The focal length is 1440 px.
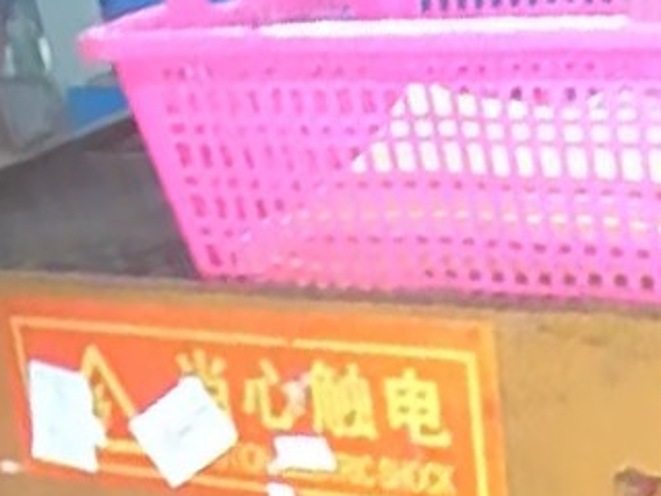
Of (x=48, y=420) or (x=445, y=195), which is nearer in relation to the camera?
(x=445, y=195)

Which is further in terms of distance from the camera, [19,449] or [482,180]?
[19,449]

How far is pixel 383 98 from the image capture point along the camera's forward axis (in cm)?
77.1

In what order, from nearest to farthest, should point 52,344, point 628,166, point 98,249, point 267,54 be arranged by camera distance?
point 628,166, point 267,54, point 52,344, point 98,249

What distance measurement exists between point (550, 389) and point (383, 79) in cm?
18.7

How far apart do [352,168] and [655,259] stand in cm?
18.1

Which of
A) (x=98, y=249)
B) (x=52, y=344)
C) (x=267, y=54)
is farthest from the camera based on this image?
(x=98, y=249)

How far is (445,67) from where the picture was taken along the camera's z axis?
733mm

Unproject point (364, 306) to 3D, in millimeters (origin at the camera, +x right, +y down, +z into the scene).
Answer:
(20, 34, 826)

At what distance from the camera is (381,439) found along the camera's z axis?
83.6 centimetres

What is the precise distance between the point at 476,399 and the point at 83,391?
0.273 m

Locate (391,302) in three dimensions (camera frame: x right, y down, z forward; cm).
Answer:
(3.5, 3.1, 81.7)

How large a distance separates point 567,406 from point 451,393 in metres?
0.071

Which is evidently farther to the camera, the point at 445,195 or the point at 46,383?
the point at 46,383

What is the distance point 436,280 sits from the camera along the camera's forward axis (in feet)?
2.655

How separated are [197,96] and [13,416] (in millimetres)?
279

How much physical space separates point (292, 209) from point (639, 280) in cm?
21.1

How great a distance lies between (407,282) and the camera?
816mm

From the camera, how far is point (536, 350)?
29.87 inches

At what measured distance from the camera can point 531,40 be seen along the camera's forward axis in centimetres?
71.2

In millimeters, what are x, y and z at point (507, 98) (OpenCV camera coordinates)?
(90, -76, 732)

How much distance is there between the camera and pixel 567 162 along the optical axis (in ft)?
2.410

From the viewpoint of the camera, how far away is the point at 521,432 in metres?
0.783
